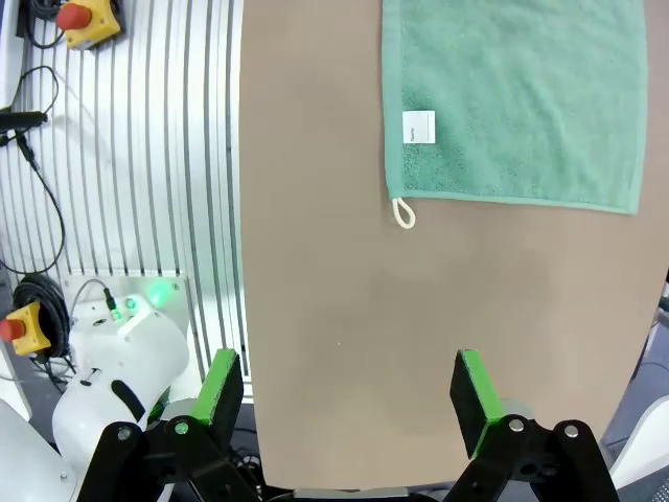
From this vantage point, how far off is the spot at pixel [170, 301]?
a: 1.049 meters b: 0.534 meters c: 0.271 meters
Answer: b
What is the distance between the camera and the spot at pixel [332, 457]?
a: 0.822 meters b: 0.482 meters
Answer: b
what is distance of the spot at pixel [348, 234] to the camera
a: 0.379 meters b: 0.174 meters
Answer: a
How much distance separates the camera from the spot at pixel [233, 50]?
a: 0.655 meters b: 0.435 meters c: 0.986 meters d: 0.289 meters
Answer: b
Find the distance between the spot at pixel [572, 270] and the camera.
a: 0.221 meters b: 0.401 meters c: 0.122 meters d: 0.729 meters
Answer: b
